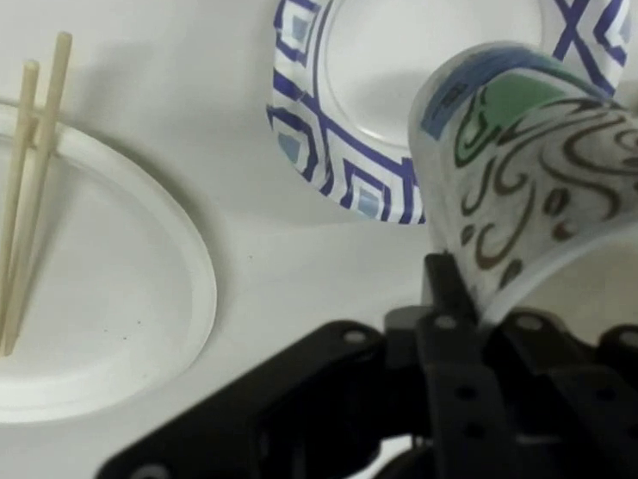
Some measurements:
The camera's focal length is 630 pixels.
Which is further into the scene, point <418, 301> or point <219, 232>?
point <418, 301>

Point <384, 344> — depth in centimetres?
about 12.3 centimeters

what is distance of point <393, 134> to the camera
(in centimetres)
about 30.9 centimeters

What's nearer the camera in this picture, point <473, 288> or point <299, 289>?
point <473, 288>

Please report the distance between the lens and point <65, 104>. (in centimetres)
about 28.1 centimeters

